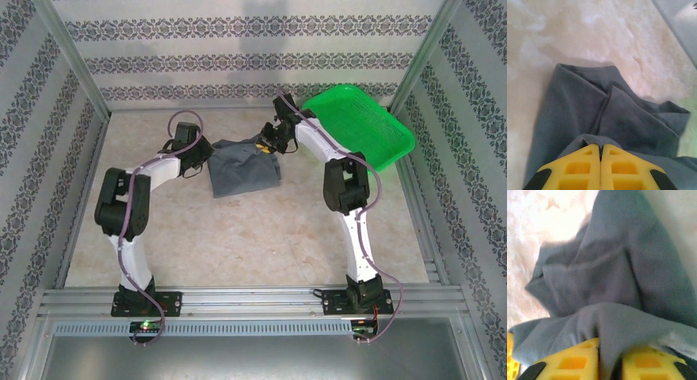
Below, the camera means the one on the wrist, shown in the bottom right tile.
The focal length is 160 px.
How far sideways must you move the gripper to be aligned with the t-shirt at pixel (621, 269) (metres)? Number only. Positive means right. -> 0.010
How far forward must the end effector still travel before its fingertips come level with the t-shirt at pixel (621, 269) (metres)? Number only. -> 0.063
